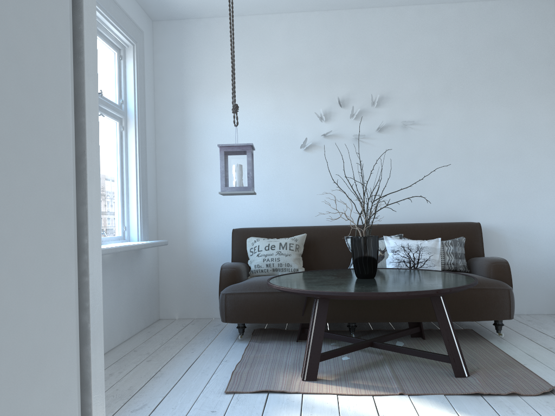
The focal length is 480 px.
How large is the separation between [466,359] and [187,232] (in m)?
2.64

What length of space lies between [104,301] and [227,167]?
1.30 m

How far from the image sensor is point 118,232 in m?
3.82

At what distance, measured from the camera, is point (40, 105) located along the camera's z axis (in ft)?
1.93

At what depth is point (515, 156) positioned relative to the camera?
427 centimetres

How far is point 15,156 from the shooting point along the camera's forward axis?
1.76 ft

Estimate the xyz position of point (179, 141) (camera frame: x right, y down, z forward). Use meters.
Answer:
(-0.92, -0.71, 4.51)

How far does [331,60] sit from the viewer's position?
4407 millimetres

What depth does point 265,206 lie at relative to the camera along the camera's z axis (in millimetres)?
4438

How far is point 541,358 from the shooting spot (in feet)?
9.63

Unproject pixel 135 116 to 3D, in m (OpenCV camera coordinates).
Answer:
(-1.16, -0.82, 3.92)

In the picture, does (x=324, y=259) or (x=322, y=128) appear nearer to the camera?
(x=324, y=259)

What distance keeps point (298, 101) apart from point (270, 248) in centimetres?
143

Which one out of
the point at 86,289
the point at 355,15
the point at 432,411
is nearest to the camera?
the point at 86,289

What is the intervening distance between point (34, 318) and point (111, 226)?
328 cm

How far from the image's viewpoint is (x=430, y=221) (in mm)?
4322

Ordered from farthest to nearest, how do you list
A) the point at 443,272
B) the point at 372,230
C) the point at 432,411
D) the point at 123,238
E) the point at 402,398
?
1. the point at 372,230
2. the point at 123,238
3. the point at 443,272
4. the point at 402,398
5. the point at 432,411

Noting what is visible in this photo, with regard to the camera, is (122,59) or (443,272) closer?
(443,272)

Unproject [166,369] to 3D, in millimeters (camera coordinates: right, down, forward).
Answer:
(-677, 927, 2922)

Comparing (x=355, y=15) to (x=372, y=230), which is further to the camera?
(x=355, y=15)

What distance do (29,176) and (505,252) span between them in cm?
438

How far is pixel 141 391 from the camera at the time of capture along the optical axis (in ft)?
8.34

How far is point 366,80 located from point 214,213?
6.06ft
